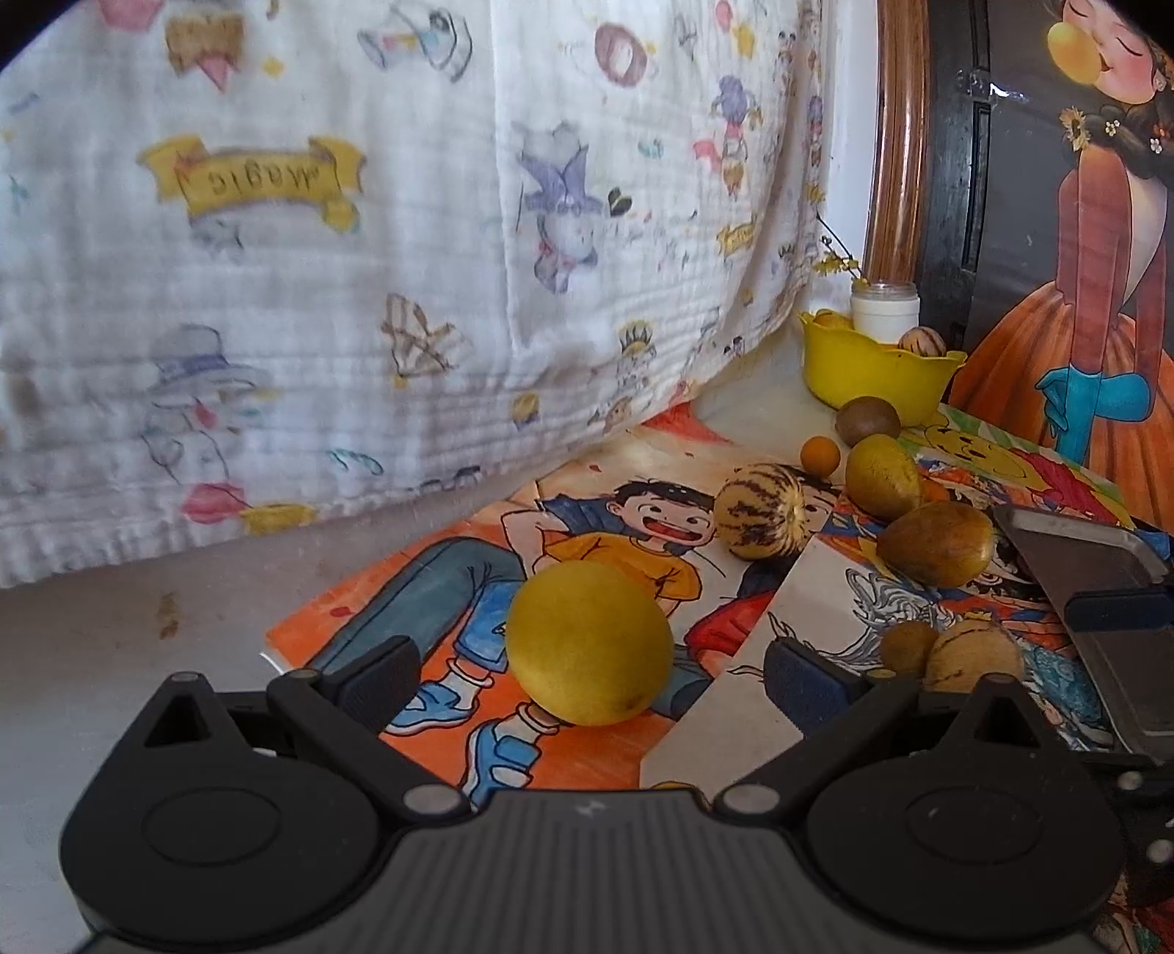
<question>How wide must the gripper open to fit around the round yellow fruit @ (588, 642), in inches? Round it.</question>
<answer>Approximately 2 inches.</answer>
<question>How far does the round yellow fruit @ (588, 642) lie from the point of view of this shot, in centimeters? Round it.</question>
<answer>Depth: 16 centimeters.</answer>
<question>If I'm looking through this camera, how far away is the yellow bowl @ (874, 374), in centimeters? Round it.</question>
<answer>The yellow bowl @ (874, 374) sits about 49 centimeters away.</answer>
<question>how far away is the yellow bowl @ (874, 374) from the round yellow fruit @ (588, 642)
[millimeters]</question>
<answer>477 millimeters</answer>
